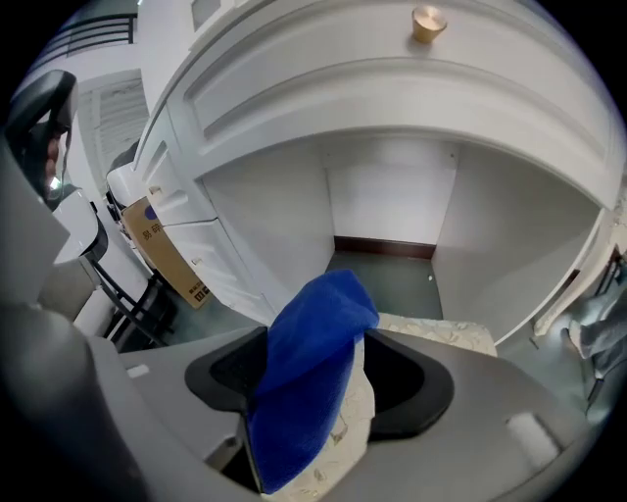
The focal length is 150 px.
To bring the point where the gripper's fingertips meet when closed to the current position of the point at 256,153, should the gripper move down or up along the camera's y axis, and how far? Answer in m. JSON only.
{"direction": "up", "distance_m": 0.153}

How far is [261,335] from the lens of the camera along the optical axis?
0.08 m

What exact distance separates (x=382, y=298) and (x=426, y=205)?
1.560 feet

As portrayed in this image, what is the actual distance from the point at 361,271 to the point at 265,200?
0.61m

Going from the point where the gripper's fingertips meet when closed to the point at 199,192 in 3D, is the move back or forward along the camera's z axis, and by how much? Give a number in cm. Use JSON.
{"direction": "forward", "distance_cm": 9.0}

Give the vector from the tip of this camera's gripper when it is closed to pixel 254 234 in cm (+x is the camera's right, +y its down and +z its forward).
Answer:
(-13.1, -9.7, 21.0)

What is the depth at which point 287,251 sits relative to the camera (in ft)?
1.48

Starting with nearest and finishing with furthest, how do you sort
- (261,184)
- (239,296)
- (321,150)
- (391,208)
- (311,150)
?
(261,184) < (239,296) < (311,150) < (321,150) < (391,208)

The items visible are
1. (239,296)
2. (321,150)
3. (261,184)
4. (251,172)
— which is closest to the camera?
(251,172)

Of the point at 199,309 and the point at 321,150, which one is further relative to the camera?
the point at 199,309

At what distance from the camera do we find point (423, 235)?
2.165ft

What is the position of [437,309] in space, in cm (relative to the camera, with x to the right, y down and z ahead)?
(52.6, 23.8, 51.1)

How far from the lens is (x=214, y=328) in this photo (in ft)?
2.01

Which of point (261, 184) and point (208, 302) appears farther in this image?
point (208, 302)

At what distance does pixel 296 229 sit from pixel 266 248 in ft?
0.49

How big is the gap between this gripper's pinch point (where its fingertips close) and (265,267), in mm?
286

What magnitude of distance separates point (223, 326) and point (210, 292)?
0.947 ft

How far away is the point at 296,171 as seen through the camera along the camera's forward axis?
43.1 centimetres

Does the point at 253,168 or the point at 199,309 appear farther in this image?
the point at 199,309

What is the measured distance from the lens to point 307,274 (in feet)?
1.96

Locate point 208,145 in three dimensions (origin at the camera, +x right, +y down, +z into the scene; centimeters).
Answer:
(-12.9, -13.0, 13.1)

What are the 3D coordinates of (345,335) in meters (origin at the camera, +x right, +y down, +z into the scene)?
(0.019, 0.052, 0.086)

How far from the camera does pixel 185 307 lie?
0.75 m

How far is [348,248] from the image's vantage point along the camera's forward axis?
2.880ft

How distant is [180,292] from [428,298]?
4.125 feet

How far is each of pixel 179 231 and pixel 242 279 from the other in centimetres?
22.9

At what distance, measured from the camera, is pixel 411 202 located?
590 millimetres
